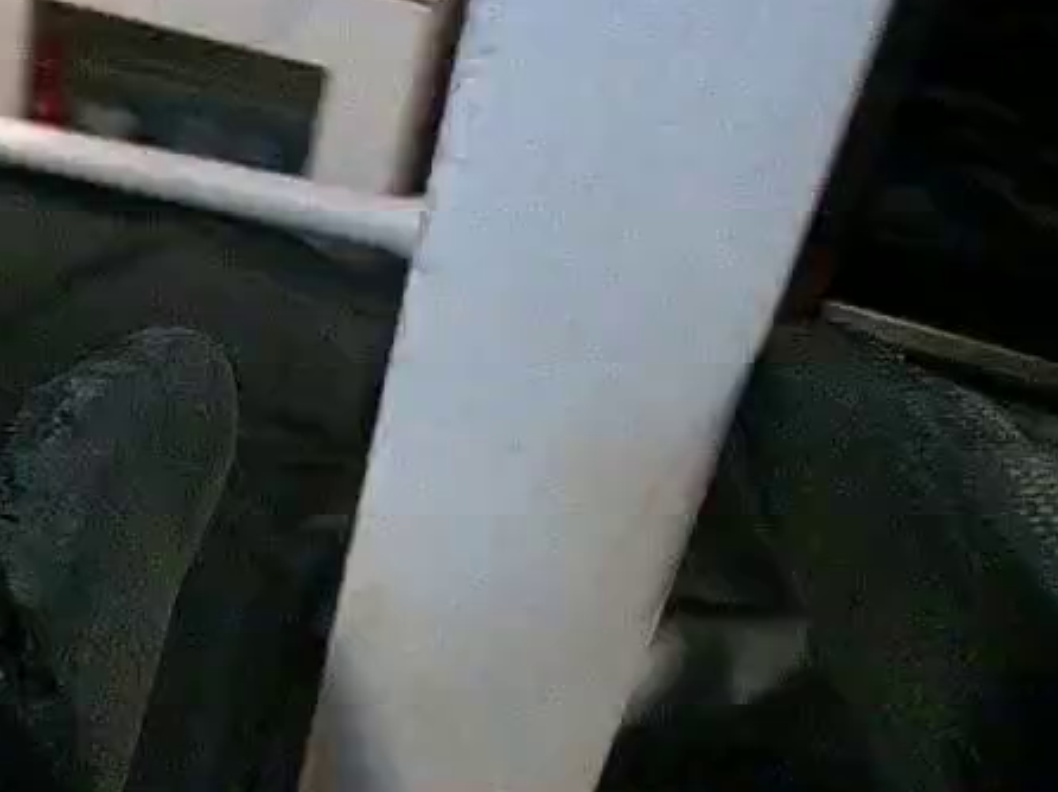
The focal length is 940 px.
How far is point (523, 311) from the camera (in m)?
0.09
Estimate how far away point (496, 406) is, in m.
0.09
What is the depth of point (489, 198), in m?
0.09
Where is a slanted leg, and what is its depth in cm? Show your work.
Location: (651, 193)
Endpoints: (430, 206), (767, 332)
Size in the image = √((767 − 430)² + (332 − 206)²) = 360 px
Actual size ≈ 3.5 cm
Depth = focal length × actual size ÷ size in the image = 940 × 3.5 ÷ 360 = 9.1 cm
